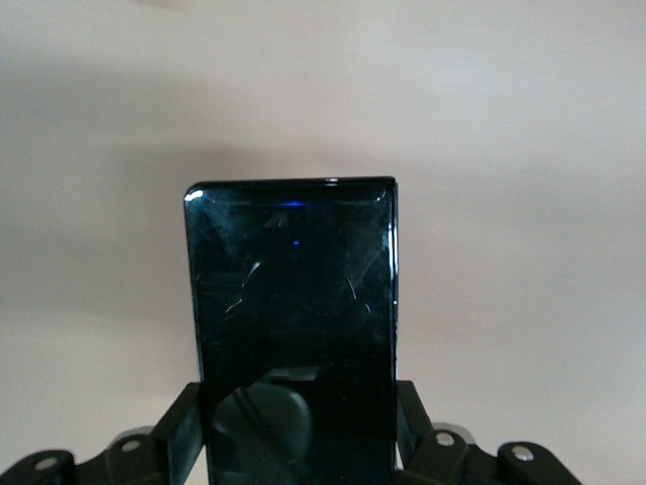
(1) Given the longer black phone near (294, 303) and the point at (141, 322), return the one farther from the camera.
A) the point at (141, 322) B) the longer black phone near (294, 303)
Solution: A
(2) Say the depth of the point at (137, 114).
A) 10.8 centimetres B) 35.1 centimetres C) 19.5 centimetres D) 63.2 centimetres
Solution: C
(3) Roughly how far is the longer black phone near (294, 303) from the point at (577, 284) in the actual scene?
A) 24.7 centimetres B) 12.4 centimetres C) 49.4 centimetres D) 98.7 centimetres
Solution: A
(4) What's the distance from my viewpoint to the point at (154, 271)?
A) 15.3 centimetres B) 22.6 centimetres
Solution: B
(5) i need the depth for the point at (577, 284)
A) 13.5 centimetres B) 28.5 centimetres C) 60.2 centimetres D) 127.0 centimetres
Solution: B
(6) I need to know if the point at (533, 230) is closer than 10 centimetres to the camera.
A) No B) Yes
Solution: A
